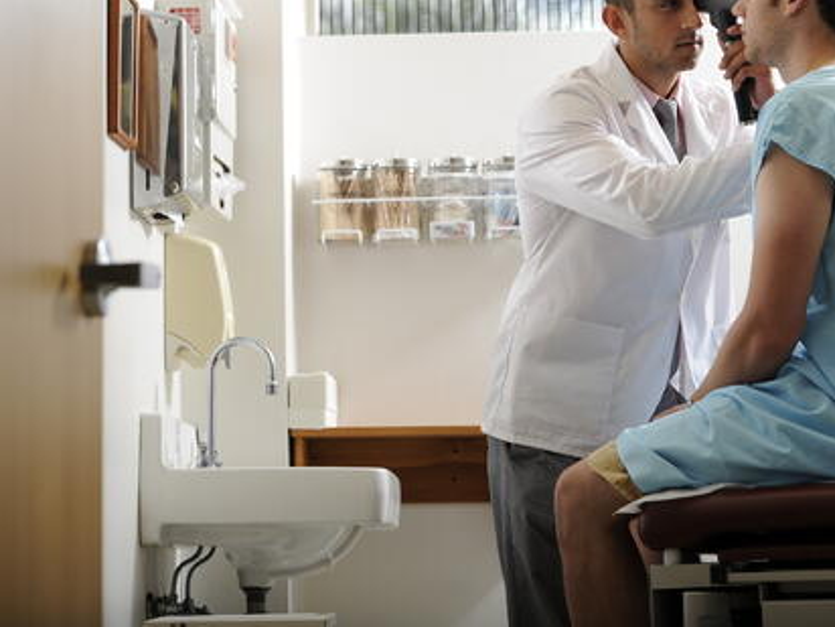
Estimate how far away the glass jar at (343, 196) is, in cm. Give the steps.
Opposite edges: (343, 159), (343, 243)
Actual span ≈ 21.4 cm
Apparent span = 243 - 159 = 84 px
Focal length ≈ 1680 px
Distance = focal length × actual span / apparent span = 1680 × 21.4 / 84 = 428.0 cm
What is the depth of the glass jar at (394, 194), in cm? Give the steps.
Opposite edges: (397, 157), (397, 241)
Actual span ≈ 21.3 cm
Apparent span = 241 - 157 = 84 px
Distance = focal length × actual span / apparent span = 1680 × 21.3 / 84 = 426.0 cm
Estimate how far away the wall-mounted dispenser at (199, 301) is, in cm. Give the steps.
Opposite edges: (199, 236), (199, 367)
Actual span ≈ 28.0 cm
Apparent span = 367 - 236 = 131 px
Distance = focal length × actual span / apparent span = 1680 × 28.0 / 131 = 359.1 cm
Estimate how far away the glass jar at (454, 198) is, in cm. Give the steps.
Opposite edges: (454, 156), (454, 241)
Actual span ≈ 21.7 cm
Apparent span = 241 - 156 = 85 px
Distance = focal length × actual span / apparent span = 1680 × 21.7 / 85 = 428.9 cm
